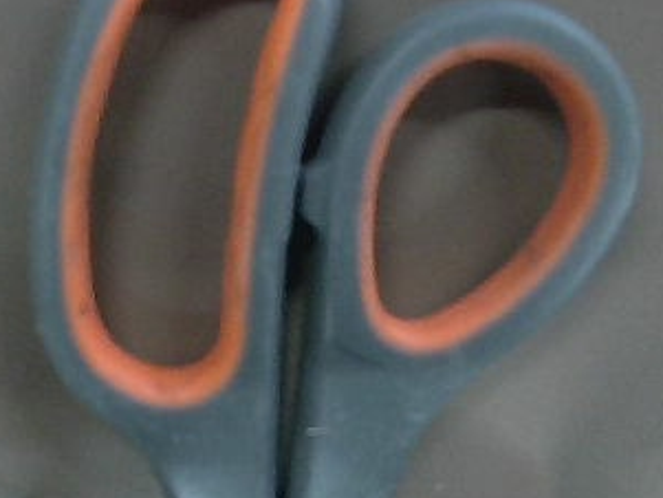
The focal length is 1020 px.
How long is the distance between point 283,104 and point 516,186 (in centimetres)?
3.8

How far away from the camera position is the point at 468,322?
0.468ft

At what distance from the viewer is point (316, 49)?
13.0cm

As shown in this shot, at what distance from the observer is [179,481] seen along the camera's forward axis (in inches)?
5.49

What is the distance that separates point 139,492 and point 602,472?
0.223 ft

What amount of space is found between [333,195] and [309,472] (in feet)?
0.13

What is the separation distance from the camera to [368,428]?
0.14 meters

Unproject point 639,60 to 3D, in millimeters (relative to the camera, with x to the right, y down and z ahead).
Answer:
(43, -26, 147)

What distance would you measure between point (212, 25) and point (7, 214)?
38 millimetres

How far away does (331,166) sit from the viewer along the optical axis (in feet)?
0.44

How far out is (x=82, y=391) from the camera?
13.6 cm

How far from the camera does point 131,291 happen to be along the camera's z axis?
14.2 cm

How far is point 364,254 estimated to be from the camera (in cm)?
13.7

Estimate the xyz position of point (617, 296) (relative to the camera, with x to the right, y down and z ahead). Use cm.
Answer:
(4.1, 0.7, 15.3)

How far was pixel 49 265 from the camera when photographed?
13.4cm

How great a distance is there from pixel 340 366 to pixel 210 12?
0.05 metres

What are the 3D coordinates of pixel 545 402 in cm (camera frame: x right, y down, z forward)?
(3.1, 2.2, 15.4)

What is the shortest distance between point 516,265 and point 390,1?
41 millimetres
